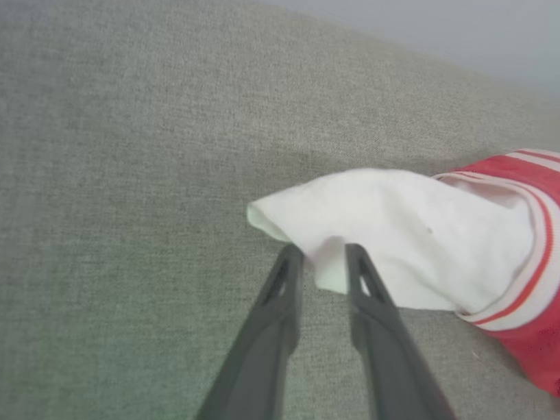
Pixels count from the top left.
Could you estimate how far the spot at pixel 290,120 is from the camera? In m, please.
The spot at pixel 290,120 sits about 0.193 metres away.

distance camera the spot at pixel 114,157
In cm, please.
Its depth is about 16.2 centimetres.

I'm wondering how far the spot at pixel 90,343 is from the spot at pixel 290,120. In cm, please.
Approximately 13.9 centimetres.

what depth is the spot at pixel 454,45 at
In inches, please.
The camera is 14.2 inches from the spot at pixel 454,45.

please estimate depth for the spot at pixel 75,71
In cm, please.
That's 17.0 centimetres.

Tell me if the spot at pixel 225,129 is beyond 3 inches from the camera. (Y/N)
Y

